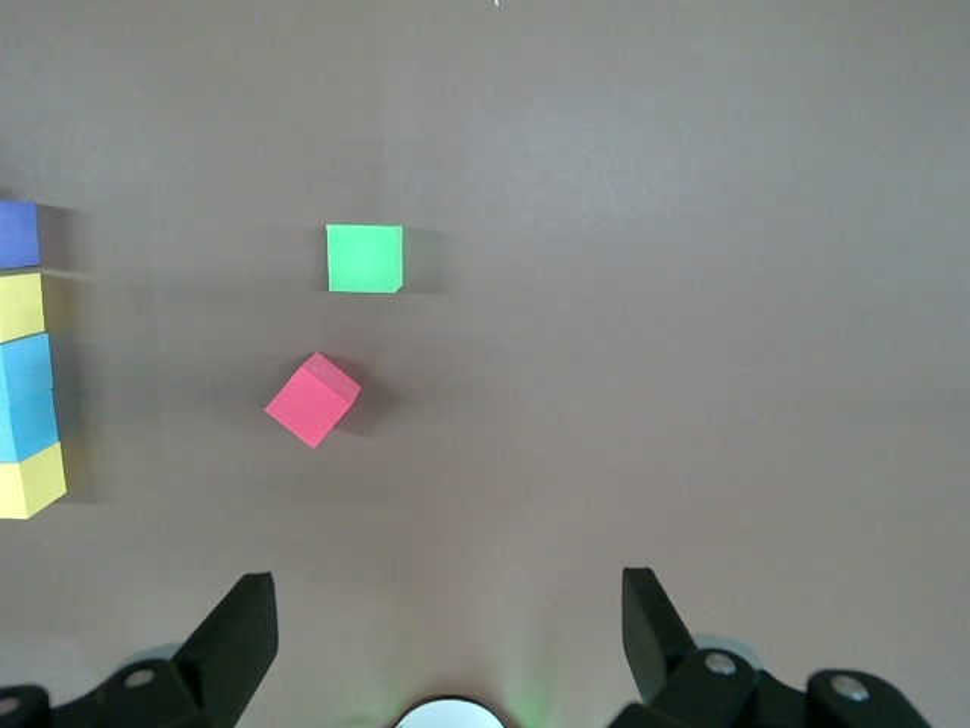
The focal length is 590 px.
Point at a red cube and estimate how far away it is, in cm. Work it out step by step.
Pixel: (312, 399)
Edges: (289, 430), (340, 368)
Size in the image = sqrt((340 - 289)^2 + (430 - 368)^2) = 80 px
True size ≈ 8.0 cm
Depth = focal length * true size / size in the image = 590 * 8.0 / 80 = 59.0 cm
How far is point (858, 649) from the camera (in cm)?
71.9
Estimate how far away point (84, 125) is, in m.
0.55
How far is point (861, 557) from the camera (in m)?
0.69
